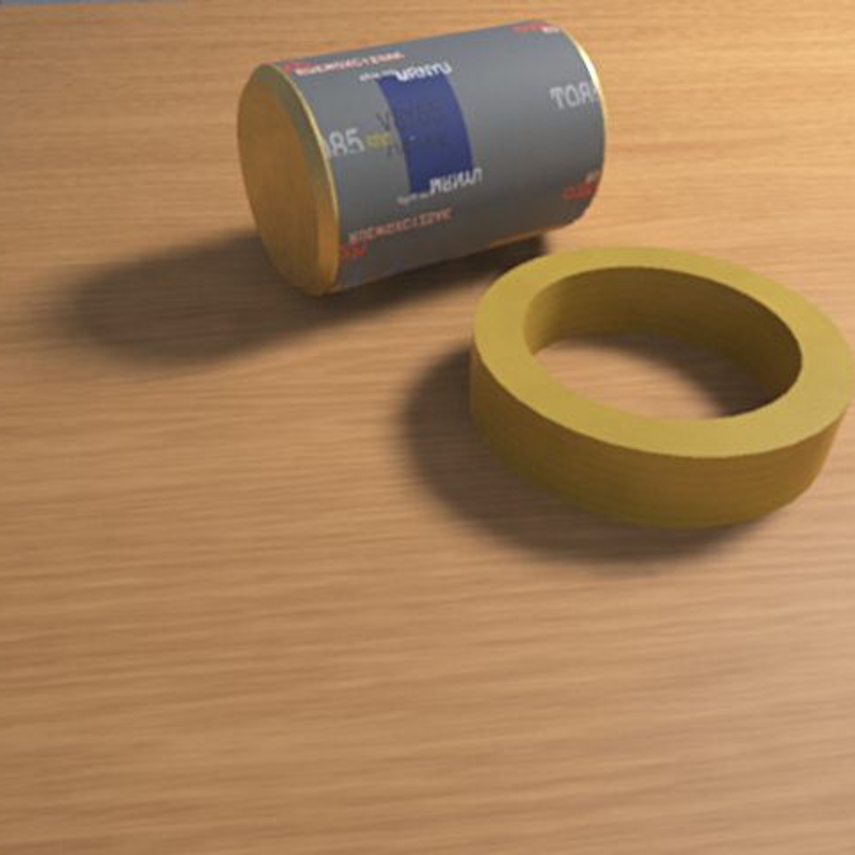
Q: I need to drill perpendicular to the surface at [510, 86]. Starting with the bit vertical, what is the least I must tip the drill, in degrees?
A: 41
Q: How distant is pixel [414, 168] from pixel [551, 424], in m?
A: 0.098
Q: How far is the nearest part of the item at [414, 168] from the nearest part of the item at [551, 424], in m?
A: 0.025
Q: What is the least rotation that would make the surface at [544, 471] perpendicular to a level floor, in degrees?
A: 0
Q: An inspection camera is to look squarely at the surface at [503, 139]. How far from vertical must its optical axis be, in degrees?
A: 65
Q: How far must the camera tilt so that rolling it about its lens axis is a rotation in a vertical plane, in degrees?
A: 40
